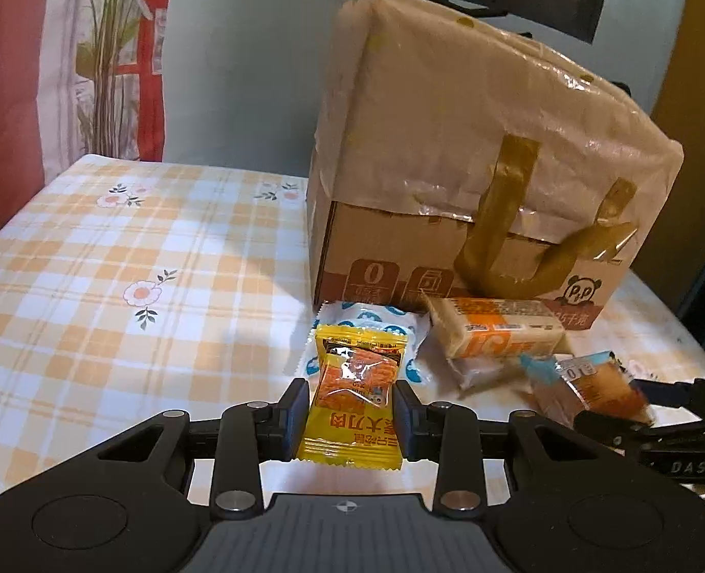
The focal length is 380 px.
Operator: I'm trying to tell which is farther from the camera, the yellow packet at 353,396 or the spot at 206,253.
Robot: The spot at 206,253.
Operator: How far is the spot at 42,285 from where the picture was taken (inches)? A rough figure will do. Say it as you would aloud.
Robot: Nine inches.
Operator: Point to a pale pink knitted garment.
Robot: No pale pink knitted garment in this image.
